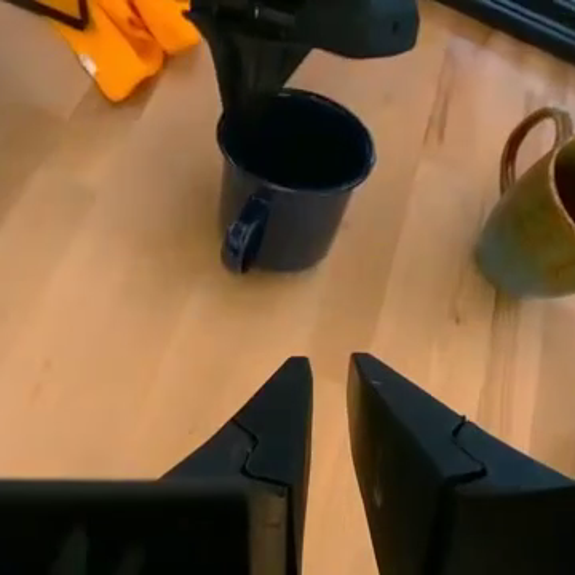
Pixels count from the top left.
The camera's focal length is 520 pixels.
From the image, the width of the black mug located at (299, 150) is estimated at 9 cm.
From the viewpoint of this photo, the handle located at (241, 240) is 33 cm away.
